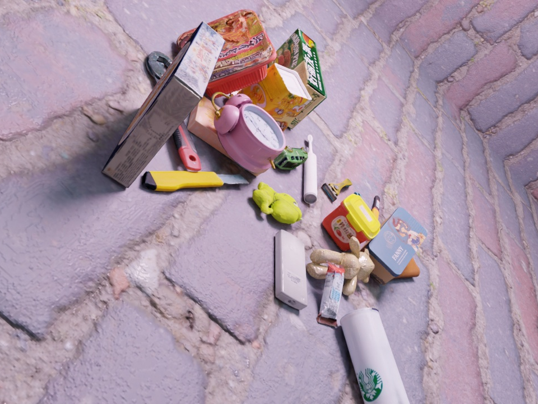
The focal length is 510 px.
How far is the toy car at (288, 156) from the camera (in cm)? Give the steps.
Edges: (274, 167), (304, 148)
True size across the line of sight: about 7.0 cm
Size in the image = sqrt((304 - 274)^2 + (167 - 148)^2) = 36 px
Distance = focal length * true size / size in the image = 510 * 7.0 / 36 = 99.2 cm
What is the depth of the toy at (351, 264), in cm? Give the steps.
Edges: (310, 276), (357, 239)
True size across the line of sight: about 10.7 cm
Size in the image = sqrt((357 - 310)^2 + (276 - 239)^2) = 60 px
Distance = focal length * true size / size in the image = 510 * 10.7 / 60 = 91.0 cm
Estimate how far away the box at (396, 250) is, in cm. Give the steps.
Edges: (396, 208), (396, 278)
True size across the line of sight: about 14.2 cm
Size in the image = 278 - 208 = 70 px
Distance = focal length * true size / size in the image = 510 * 14.2 / 70 = 103.5 cm
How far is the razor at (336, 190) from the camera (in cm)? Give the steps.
Edges: (329, 199), (349, 179)
True size across the line of sight: about 6.2 cm
Size in the image = sqrt((349 - 329)^2 + (199 - 179)^2) = 28 px
Distance = focal length * true size / size in the image = 510 * 6.2 / 28 = 112.9 cm
